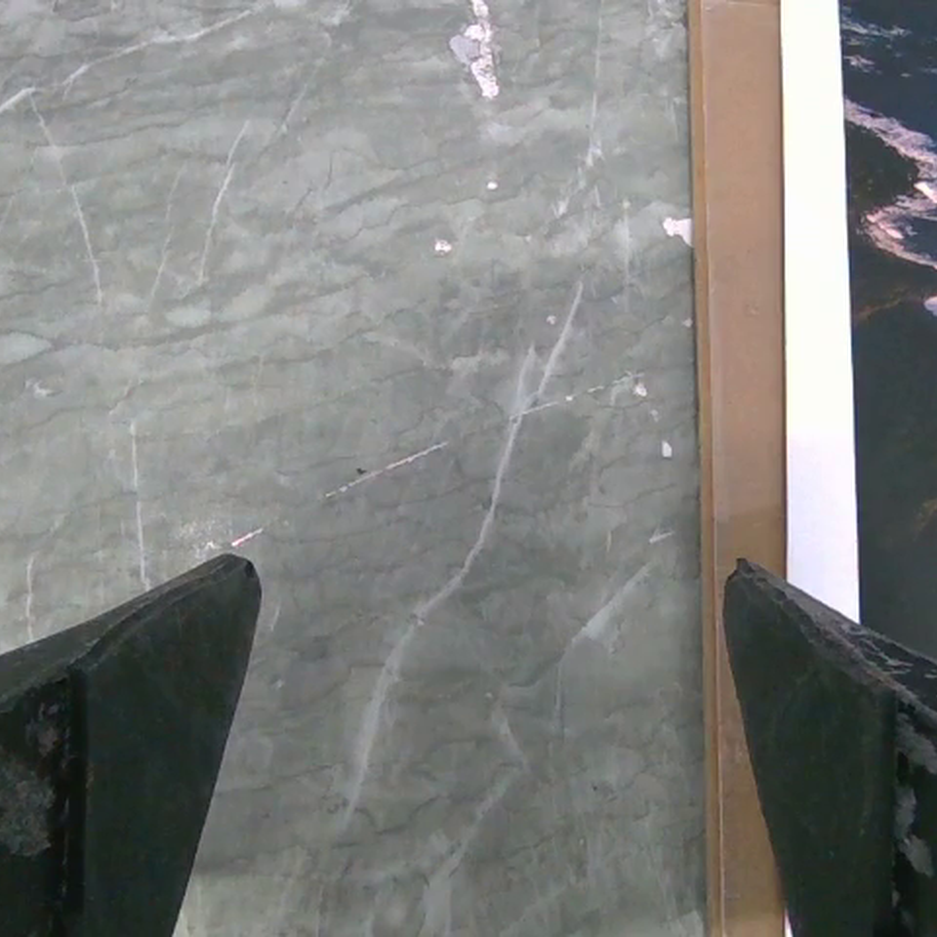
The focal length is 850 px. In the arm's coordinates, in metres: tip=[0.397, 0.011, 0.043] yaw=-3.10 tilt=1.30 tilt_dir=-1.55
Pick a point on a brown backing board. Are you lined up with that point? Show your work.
Brown backing board: pixel (744, 512)
Spot straight below the gripper: (482, 614)
Offset right in the picture ≈ 0.057 m
Offset up in the picture ≈ 0.024 m
Picture right, in the arm's axes = (cos(yaw), sin(yaw)) = (cos(-3.10), sin(-3.10)) = (-0.999, -0.042)
Picture up, in the arm's axes = (-sin(yaw), cos(yaw)) = (0.042, -0.999)
Move = offset right × picture right + offset up × picture up = 0.057 × (-0.999, -0.042) + 0.024 × (0.042, -0.999) = (-0.056, -0.026) m
Target = tip + move = (0.397, 0.011) + (-0.056, -0.026) = (0.341, -0.015) m
Length of the move = √((-0.056)² + (-0.026)²) = 0.062 m
Lined up (within 0.02 m)? 0.062 ≥ 0.02, so no
